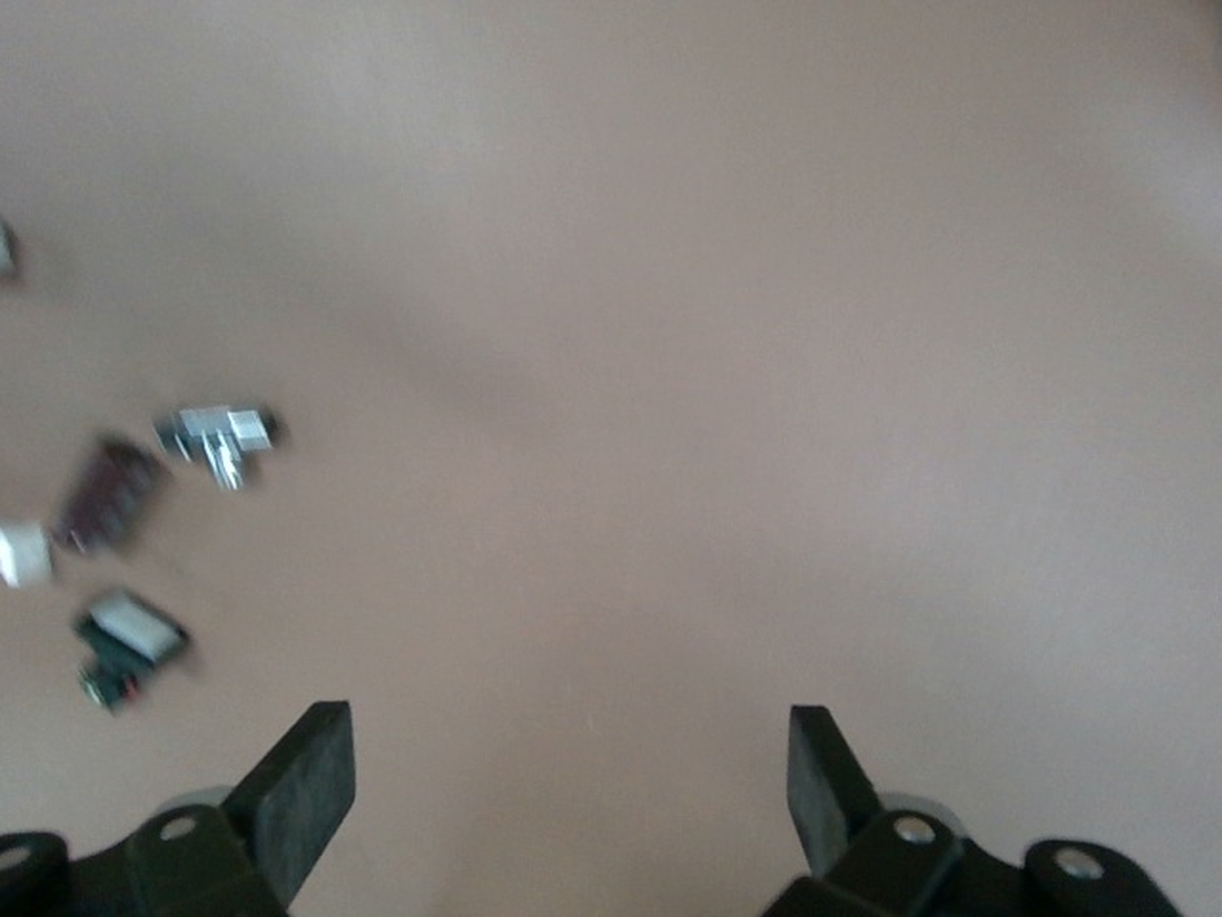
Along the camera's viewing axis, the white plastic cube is 41.4 cm out.
